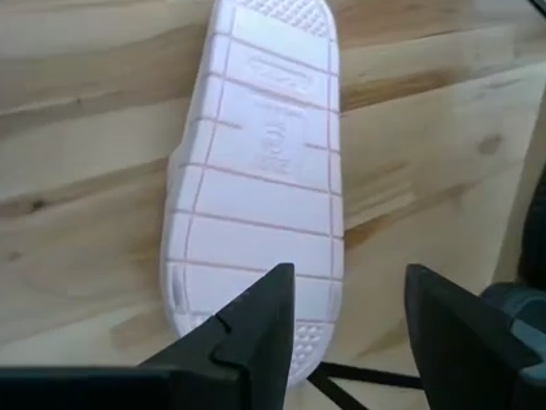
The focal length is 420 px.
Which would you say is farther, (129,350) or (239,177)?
(129,350)

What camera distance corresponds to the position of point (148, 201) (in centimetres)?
27.2

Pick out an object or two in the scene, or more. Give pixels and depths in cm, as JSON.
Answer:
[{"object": "ribbed pale sole", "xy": [258, 157], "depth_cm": 23.4}]

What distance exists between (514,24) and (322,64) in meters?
0.274

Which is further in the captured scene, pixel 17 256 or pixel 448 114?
pixel 448 114

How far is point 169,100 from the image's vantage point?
27.3 centimetres

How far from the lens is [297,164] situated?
0.242 m

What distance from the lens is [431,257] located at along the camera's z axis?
1.233 feet

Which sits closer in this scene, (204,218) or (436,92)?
(204,218)

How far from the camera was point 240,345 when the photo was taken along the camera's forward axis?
2.56 inches

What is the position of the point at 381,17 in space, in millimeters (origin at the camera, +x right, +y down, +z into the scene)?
(89, -152, 335)

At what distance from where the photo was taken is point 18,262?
0.810ft

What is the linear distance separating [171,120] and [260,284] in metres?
0.205

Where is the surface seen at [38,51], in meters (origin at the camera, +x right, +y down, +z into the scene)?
(-0.127, -0.084, 0.244)

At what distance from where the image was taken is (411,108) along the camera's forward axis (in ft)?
1.163

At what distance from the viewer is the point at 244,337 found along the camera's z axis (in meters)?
0.067

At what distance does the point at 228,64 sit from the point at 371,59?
148 mm

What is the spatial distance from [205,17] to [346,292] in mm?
227
